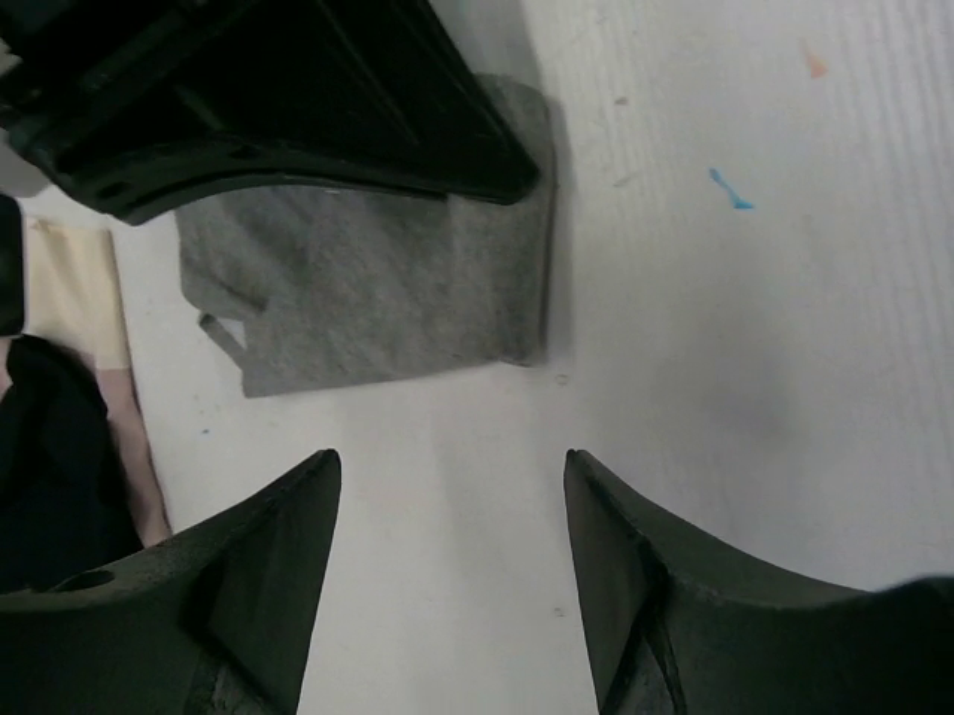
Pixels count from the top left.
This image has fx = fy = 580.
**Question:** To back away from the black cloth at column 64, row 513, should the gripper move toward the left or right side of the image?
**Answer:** right

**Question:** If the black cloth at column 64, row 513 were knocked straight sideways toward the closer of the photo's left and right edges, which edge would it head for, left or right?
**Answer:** left

